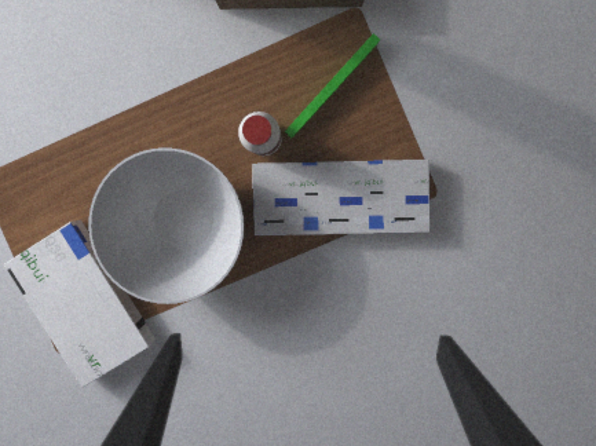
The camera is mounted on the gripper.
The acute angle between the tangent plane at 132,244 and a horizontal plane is 52°.
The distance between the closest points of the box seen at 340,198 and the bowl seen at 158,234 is 2 cm.
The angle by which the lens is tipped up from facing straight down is 6°.
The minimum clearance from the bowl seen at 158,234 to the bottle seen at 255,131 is 4 cm.
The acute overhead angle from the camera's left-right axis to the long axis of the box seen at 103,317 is 58°.
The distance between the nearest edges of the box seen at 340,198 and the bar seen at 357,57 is 3 cm.
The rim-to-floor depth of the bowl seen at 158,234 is 8 cm.
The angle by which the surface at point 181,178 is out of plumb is 44°.
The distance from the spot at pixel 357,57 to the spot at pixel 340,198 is 17 cm.
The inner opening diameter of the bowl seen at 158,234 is 16 cm.
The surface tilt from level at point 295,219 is 0°.
